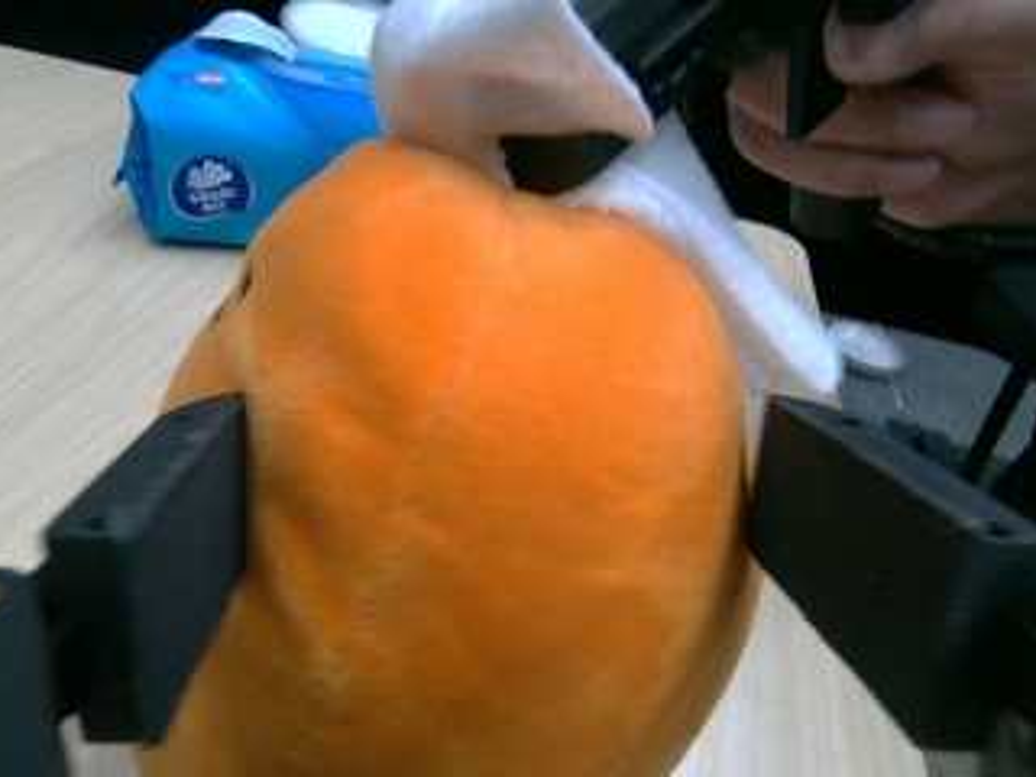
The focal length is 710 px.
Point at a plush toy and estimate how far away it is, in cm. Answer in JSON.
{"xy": [484, 623], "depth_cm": 7.2}
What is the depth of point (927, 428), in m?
1.315
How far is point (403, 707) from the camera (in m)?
0.070
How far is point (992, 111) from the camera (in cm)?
16.2
